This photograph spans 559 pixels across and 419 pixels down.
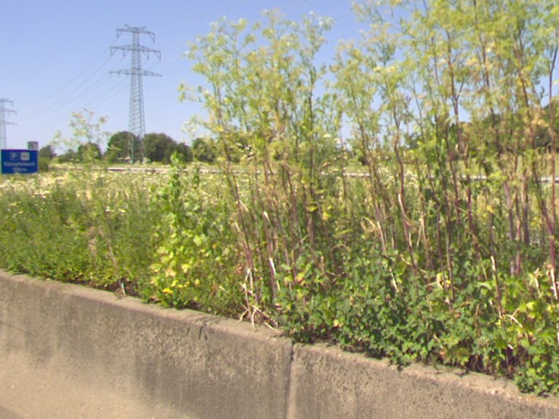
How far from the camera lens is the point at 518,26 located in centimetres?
258

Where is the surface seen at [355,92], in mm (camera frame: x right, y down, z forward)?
(364, -535, 3411)

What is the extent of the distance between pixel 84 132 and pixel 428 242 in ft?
6.69

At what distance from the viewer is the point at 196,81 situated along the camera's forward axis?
3811 mm

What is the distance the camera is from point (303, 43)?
11.0ft

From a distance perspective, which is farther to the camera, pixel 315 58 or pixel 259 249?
pixel 259 249

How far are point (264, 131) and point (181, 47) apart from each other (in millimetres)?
667

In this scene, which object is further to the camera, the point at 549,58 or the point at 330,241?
the point at 330,241

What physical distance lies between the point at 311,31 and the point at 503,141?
1467mm

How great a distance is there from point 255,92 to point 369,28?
83cm

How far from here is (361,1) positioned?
3341 millimetres

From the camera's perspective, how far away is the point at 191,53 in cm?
376

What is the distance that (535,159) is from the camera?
2.59m

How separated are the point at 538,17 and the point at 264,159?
5.68ft

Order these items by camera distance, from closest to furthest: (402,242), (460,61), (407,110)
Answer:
(460,61) → (407,110) → (402,242)

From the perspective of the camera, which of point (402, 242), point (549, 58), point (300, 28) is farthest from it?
point (402, 242)

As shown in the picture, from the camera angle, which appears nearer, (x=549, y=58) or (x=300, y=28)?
(x=549, y=58)

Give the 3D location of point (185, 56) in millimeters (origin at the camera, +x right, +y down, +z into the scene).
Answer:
(-450, -742, 3730)

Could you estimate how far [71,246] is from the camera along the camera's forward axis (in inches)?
212

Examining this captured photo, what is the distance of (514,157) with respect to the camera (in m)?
2.77

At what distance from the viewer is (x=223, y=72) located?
3.58 m

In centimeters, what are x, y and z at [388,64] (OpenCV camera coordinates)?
(45, -58, 297)

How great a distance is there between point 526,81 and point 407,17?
0.73 metres
